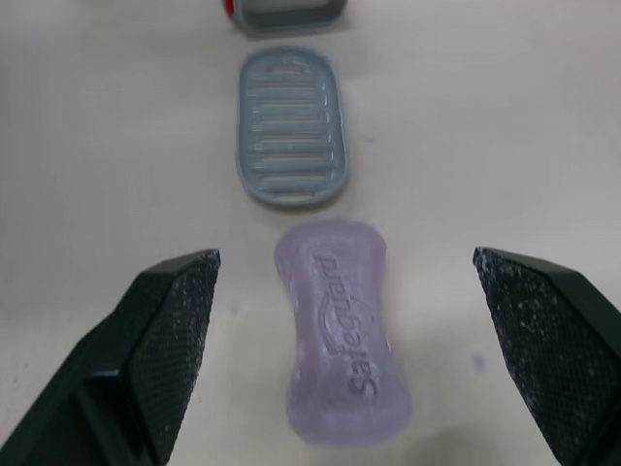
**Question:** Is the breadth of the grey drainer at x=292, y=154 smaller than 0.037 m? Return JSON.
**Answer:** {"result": false}

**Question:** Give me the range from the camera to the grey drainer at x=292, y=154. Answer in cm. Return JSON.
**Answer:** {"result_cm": 18.0}

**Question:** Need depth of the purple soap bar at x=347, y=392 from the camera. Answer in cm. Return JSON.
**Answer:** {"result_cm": 11.7}

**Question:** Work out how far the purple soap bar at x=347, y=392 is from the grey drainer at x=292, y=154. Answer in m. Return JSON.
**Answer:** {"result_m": 0.109}

